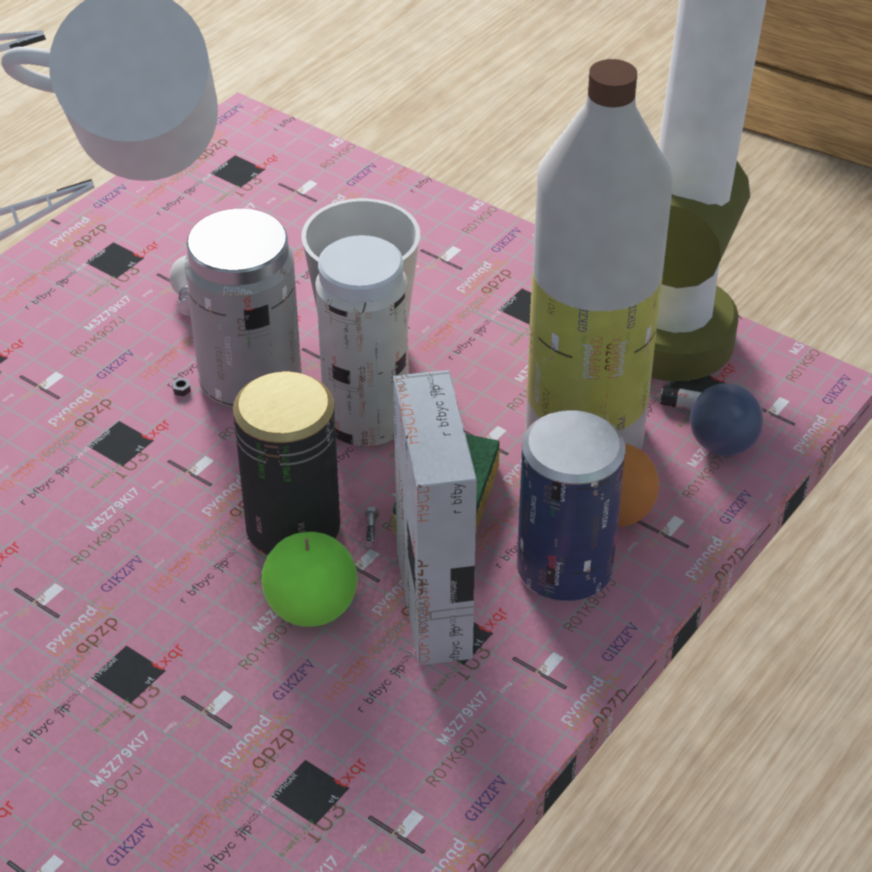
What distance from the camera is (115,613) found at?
1211mm

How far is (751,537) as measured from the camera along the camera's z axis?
126.1 cm

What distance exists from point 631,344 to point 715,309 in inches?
7.09

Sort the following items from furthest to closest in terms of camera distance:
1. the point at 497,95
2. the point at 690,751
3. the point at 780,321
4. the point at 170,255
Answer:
the point at 497,95, the point at 780,321, the point at 690,751, the point at 170,255

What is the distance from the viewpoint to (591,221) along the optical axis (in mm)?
1146

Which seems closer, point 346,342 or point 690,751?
point 346,342

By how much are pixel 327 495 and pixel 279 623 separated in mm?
91

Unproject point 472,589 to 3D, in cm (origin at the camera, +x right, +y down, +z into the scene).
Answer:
(2.3, 9.6, 113.4)

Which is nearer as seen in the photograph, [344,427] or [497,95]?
[344,427]

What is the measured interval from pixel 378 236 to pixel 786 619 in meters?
1.134

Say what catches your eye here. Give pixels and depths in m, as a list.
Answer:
- box (435,515): 1.082 m
- bolt (371,525): 1.258 m

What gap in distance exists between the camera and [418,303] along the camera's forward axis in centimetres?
144.1

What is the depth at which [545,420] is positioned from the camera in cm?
116.8

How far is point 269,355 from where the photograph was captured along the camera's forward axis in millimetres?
1315

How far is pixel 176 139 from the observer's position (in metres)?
1.058

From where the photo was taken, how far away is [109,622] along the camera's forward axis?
1.206 meters

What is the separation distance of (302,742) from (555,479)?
22.9cm

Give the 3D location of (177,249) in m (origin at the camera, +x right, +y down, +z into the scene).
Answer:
(-0.213, -0.153, 1.490)
